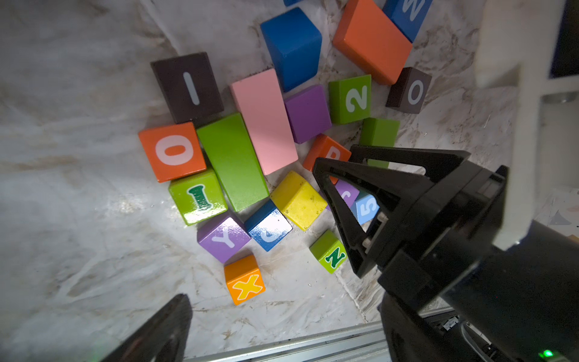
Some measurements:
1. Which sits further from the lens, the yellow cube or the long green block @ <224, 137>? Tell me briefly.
The yellow cube, by depth.
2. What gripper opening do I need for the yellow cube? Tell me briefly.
I'd estimate 1.5 inches.
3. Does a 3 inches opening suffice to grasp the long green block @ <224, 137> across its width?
yes
